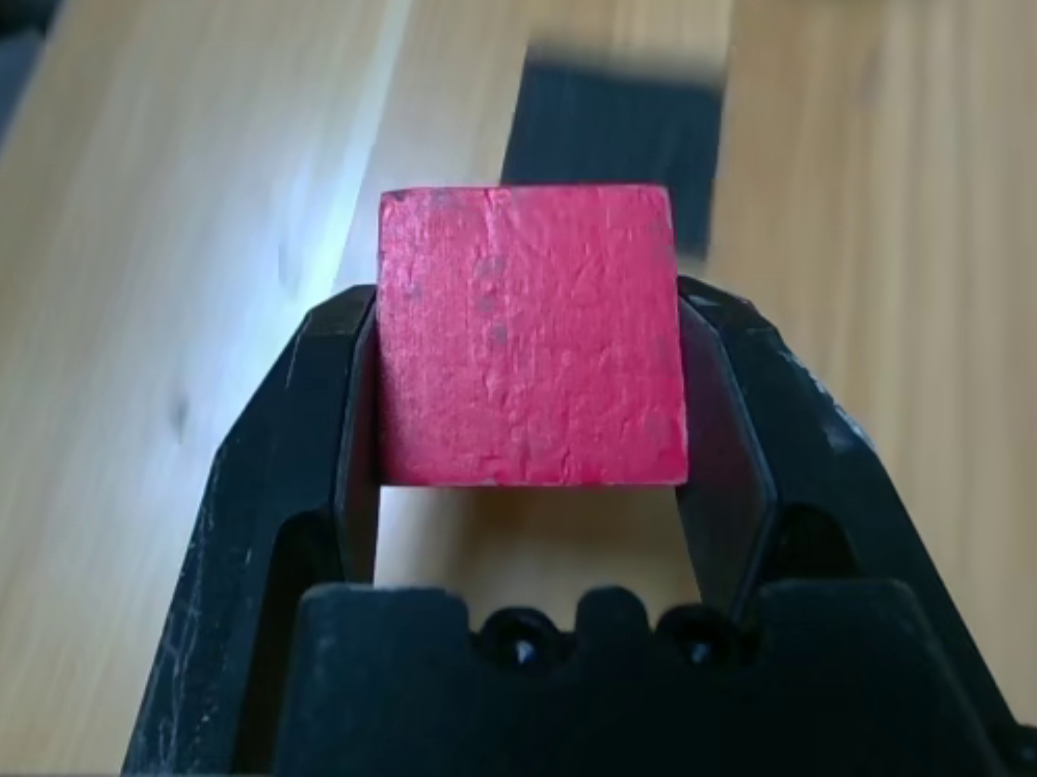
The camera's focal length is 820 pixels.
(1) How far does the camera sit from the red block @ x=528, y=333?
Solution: The camera is 4.4 in from the red block @ x=528, y=333.
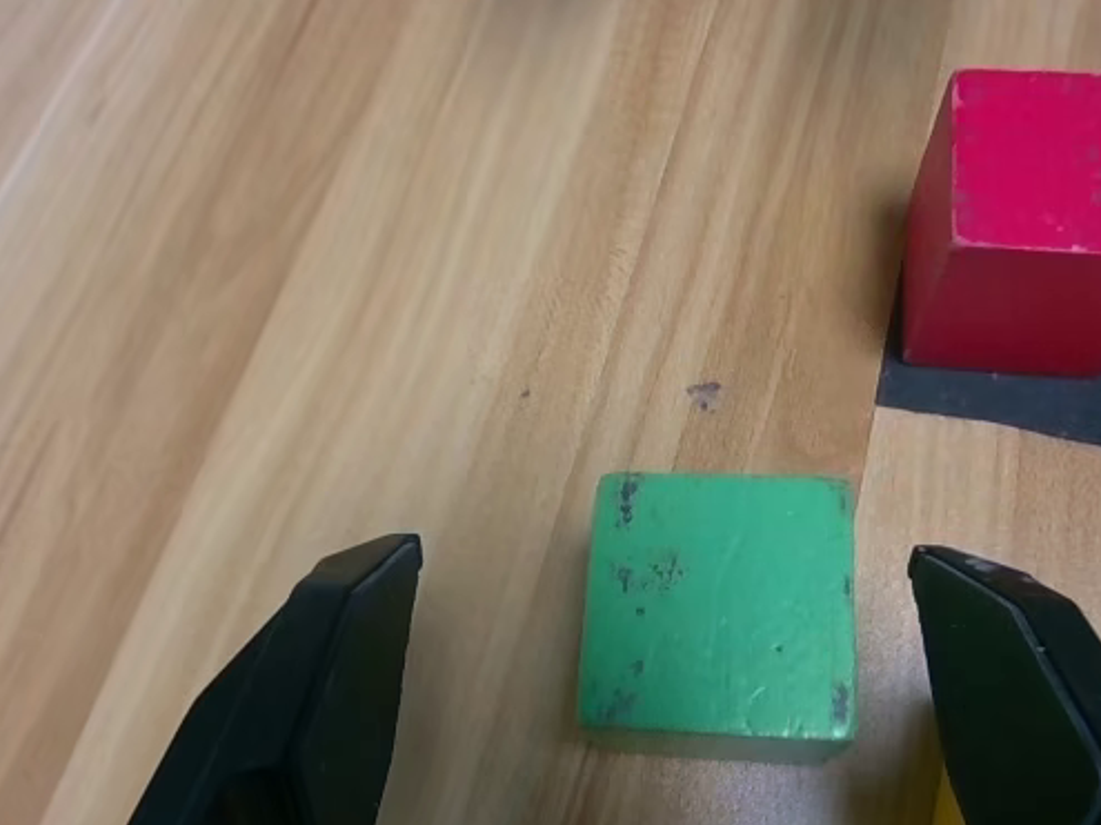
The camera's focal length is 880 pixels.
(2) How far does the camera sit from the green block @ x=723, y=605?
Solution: The camera is 5.1 in from the green block @ x=723, y=605.
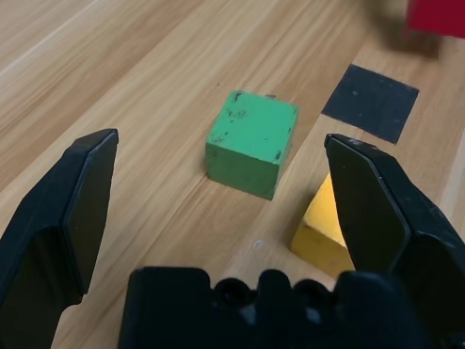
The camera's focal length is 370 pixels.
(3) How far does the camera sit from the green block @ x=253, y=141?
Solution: The camera is 7.5 in from the green block @ x=253, y=141.
